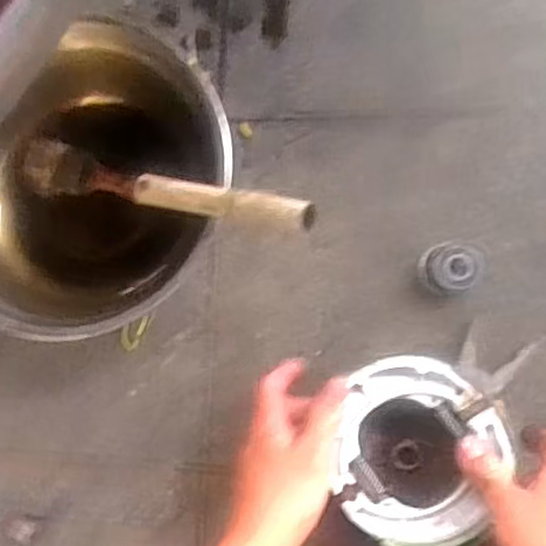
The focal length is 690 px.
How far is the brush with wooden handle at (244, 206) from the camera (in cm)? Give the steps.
Endpoints: (14, 161), (315, 206)
Actual size ≈ 23.5 cm
Apparent size = √((315 - 14)² + (206 - 161)²) = 304 px
Distance = focal length × actual size / apparent size = 690 × 23.5 / 304 = 53.3 cm
